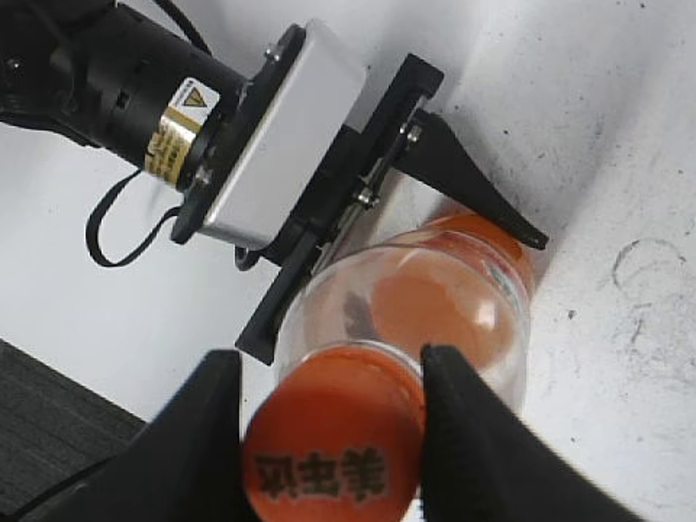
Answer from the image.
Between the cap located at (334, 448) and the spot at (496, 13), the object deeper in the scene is the spot at (496, 13).
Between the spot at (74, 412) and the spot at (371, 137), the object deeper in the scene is the spot at (74, 412).
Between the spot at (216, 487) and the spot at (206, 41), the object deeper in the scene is the spot at (206, 41).
